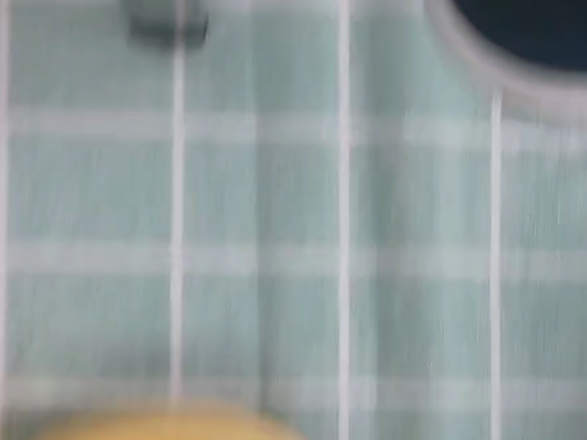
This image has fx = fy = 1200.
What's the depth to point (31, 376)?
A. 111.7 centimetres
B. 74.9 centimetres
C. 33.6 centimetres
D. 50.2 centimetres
C. 33.6 centimetres
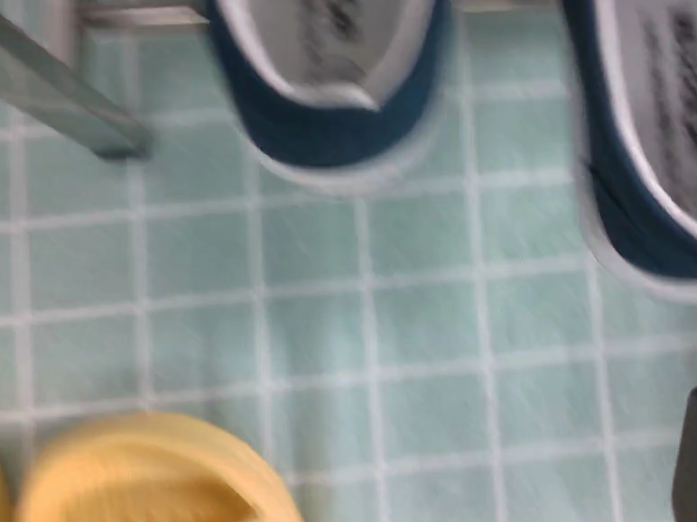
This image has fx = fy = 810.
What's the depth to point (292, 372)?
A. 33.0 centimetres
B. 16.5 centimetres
A. 33.0 centimetres
